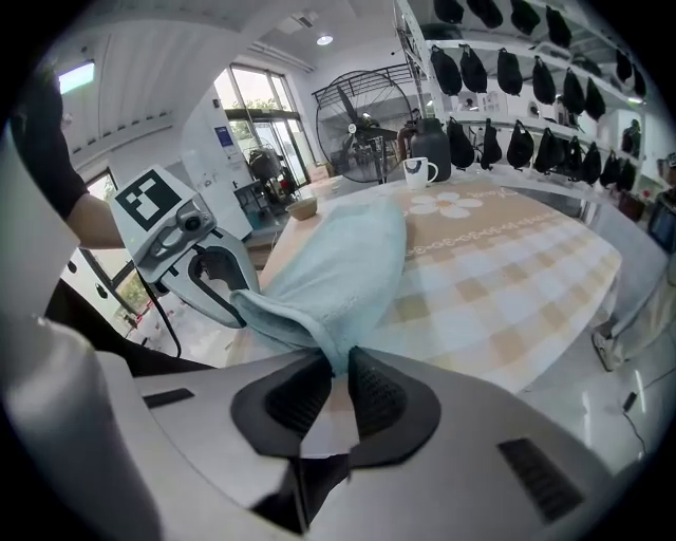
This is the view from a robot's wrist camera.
depth reading for the towel near (342, 264): 8.2 in
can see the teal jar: false
